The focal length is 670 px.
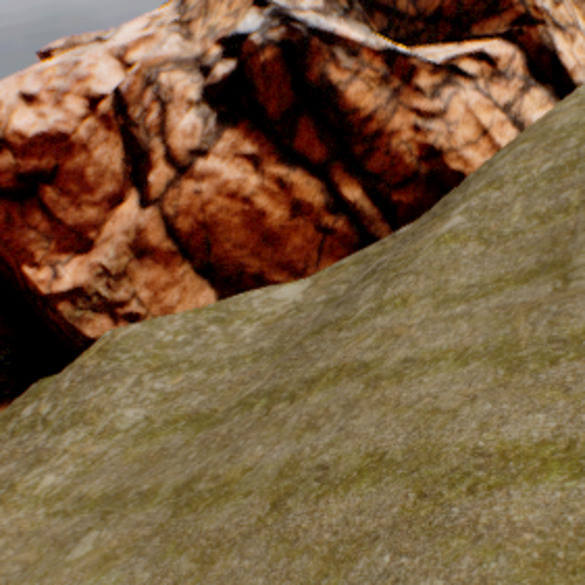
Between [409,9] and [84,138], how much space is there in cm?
1378

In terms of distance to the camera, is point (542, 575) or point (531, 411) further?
point (531, 411)

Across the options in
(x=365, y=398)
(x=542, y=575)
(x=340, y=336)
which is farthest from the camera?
(x=340, y=336)

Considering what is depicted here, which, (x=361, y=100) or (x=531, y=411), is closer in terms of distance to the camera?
(x=531, y=411)

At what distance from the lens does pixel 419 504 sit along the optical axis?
777 centimetres

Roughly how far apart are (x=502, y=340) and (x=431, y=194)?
14943 mm

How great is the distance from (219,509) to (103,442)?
32.4ft

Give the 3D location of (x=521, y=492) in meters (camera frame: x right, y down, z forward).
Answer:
(2.56, 2.23, 6.93)

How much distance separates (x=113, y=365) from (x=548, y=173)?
15883 millimetres

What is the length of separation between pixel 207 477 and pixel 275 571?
4.87m

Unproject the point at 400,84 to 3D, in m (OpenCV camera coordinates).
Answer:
(4.10, -7.31, 25.61)

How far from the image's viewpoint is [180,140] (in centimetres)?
2730

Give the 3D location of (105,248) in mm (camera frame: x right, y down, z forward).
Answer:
(-7140, -1422, 28300)

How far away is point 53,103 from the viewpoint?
30220 mm

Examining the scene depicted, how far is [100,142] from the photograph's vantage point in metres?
29.3

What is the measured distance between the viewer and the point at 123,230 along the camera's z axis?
27.7 m

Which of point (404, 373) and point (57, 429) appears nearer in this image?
point (404, 373)

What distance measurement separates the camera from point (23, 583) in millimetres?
13374

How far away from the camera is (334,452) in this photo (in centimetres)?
1060

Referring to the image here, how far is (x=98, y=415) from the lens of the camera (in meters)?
22.0

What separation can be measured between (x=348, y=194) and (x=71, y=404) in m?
12.5

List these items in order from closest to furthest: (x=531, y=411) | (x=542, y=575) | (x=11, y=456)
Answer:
(x=542, y=575) < (x=531, y=411) < (x=11, y=456)

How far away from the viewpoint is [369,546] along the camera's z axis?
298 inches
